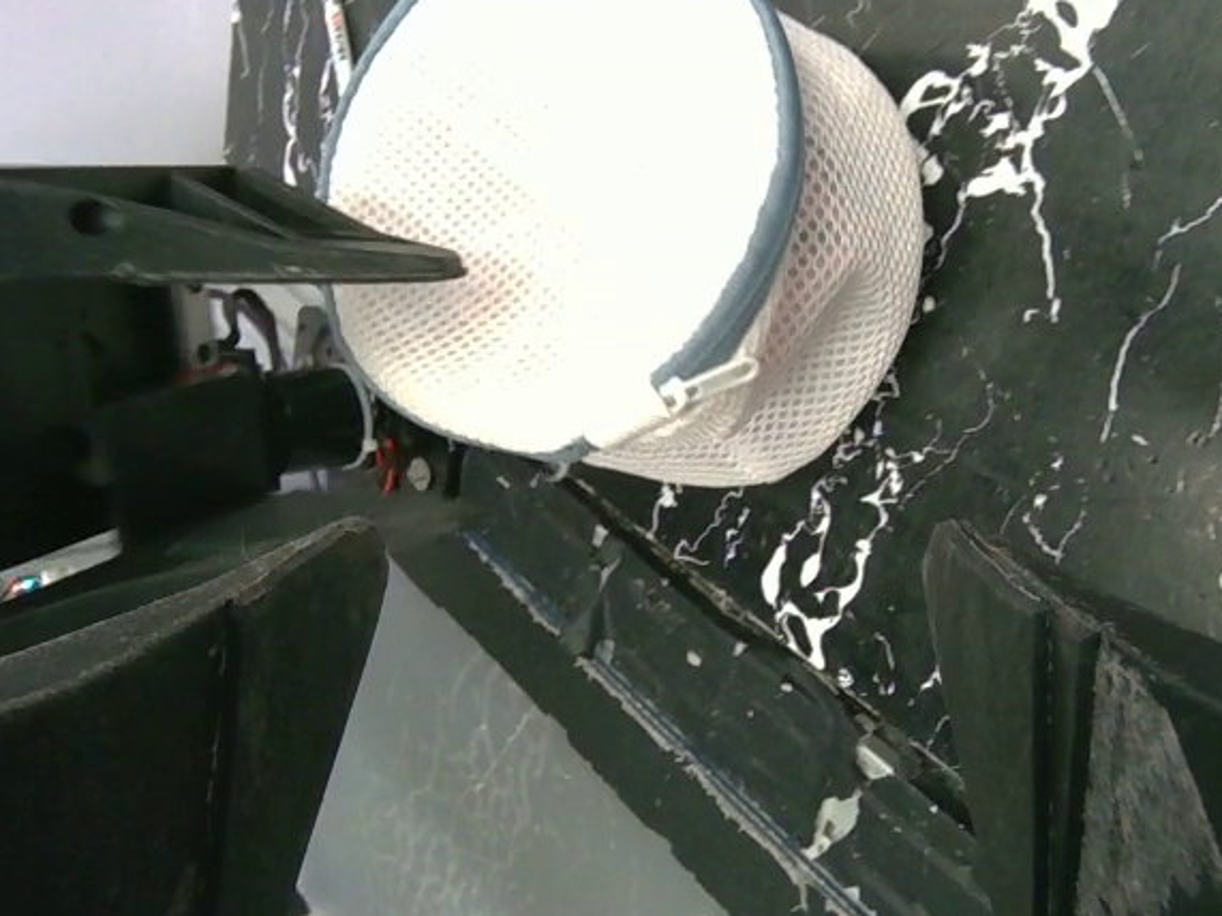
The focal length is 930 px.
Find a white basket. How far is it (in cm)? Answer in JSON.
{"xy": [617, 133], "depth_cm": 23.8}
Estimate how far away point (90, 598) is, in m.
0.217
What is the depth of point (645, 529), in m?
0.416
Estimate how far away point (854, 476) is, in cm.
33.6
